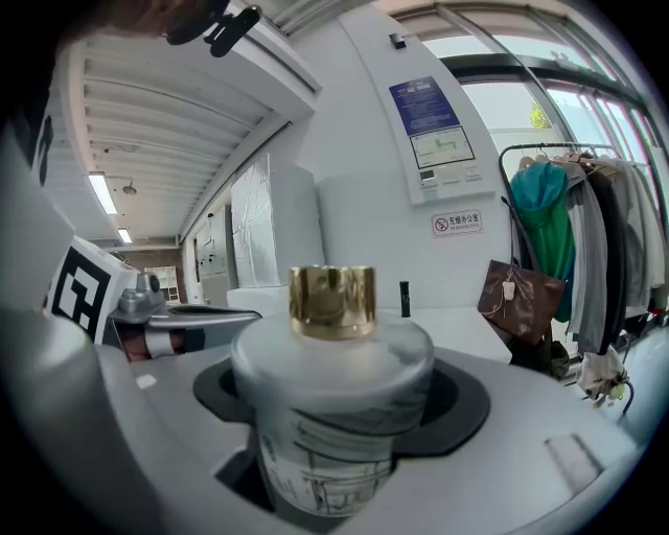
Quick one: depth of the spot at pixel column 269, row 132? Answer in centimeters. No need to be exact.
Roughly 118 cm.
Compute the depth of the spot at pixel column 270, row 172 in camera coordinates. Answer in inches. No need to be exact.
26 in.
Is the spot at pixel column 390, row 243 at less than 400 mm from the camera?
no
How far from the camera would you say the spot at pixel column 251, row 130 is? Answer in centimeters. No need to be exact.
Its depth is about 125 cm.
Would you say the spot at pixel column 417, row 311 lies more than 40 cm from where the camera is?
yes
